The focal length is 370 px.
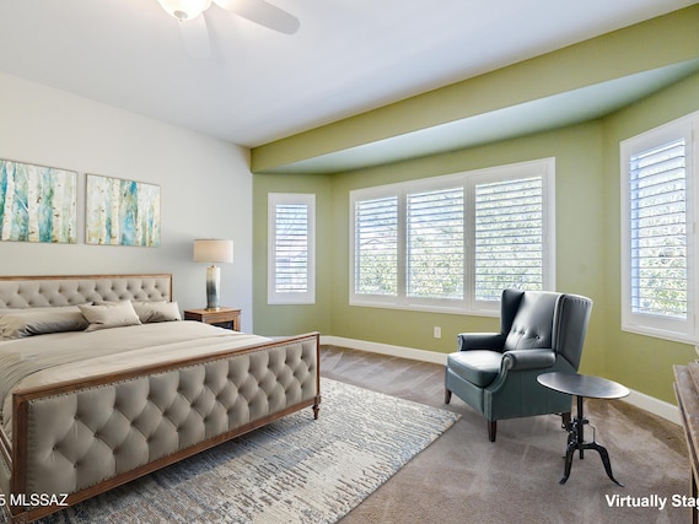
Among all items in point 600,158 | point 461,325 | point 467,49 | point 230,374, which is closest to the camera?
point 230,374

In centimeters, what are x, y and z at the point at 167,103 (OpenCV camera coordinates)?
(-195, -170, 396)

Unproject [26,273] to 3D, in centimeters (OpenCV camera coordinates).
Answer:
(-303, 10, 348)

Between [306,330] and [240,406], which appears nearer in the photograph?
[240,406]

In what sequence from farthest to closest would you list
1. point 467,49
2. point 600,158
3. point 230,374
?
point 600,158, point 467,49, point 230,374

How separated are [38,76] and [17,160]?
790 mm

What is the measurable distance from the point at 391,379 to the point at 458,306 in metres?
1.23

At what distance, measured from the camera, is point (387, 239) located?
201 inches

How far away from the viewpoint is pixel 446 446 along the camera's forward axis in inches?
97.9

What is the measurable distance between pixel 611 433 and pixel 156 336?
3496mm

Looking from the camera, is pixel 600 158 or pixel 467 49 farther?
pixel 600 158

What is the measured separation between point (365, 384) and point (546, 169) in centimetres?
292

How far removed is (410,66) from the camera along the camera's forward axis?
3.17 meters

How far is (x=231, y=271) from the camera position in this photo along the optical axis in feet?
16.9

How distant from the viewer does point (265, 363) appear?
255 centimetres

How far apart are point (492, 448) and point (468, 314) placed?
2.02m

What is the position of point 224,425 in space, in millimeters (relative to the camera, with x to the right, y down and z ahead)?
(-773, 1009, 2281)

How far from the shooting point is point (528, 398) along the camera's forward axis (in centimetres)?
260

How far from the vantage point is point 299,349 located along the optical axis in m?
2.78

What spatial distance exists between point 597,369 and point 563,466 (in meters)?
1.81

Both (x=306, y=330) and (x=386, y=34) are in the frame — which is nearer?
(x=386, y=34)

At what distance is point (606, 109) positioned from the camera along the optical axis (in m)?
3.29

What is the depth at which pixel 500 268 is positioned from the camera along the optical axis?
409 centimetres
